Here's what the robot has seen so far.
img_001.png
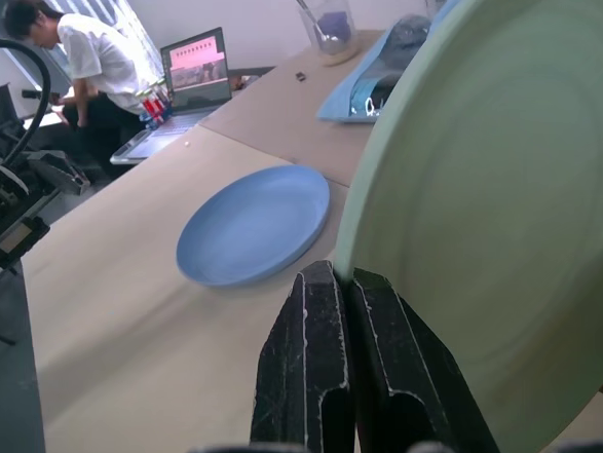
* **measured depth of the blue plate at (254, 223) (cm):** 47.6
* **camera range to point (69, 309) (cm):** 50.0
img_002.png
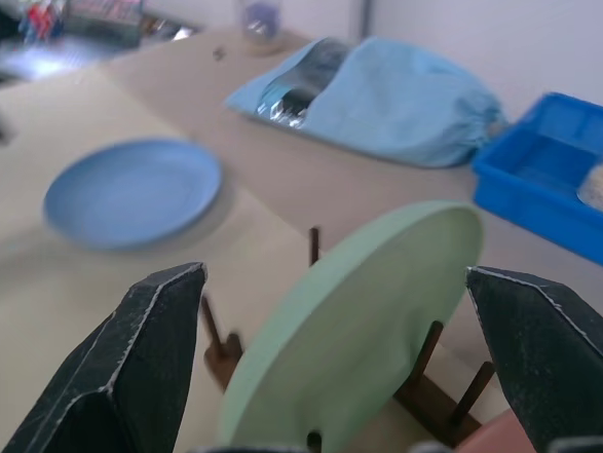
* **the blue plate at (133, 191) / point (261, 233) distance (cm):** 16.8
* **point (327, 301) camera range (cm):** 12.8
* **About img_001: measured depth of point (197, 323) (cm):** 39.5
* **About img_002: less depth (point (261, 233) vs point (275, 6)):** point (261, 233)
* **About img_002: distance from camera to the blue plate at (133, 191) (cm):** 47.2
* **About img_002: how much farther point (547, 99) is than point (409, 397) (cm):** 25.3
